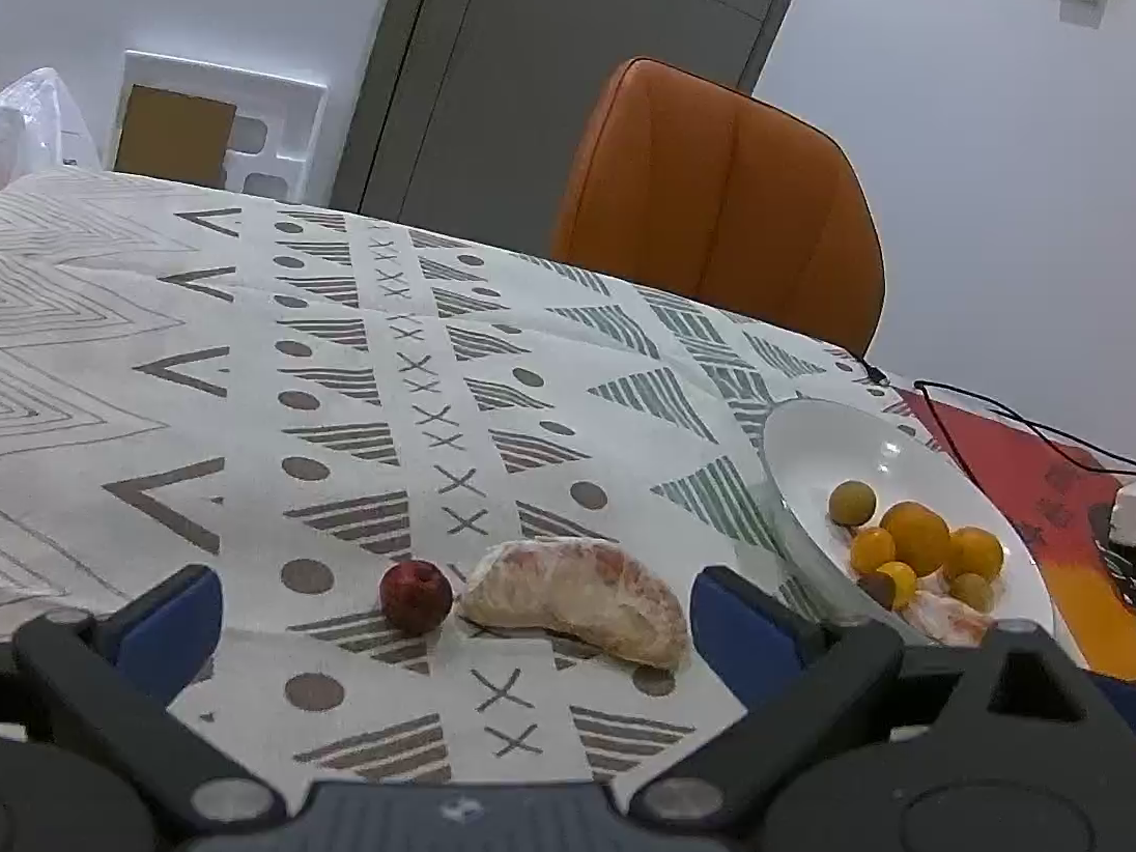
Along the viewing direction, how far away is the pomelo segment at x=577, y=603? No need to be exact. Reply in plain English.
Measured from the camera, the pomelo segment at x=577, y=603 is 274mm away.
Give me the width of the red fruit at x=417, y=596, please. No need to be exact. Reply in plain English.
From the image, the width of the red fruit at x=417, y=596 is estimated at 26mm.
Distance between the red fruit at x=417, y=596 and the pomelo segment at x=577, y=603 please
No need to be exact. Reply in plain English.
The direct distance between the red fruit at x=417, y=596 and the pomelo segment at x=577, y=603 works out to 64mm.
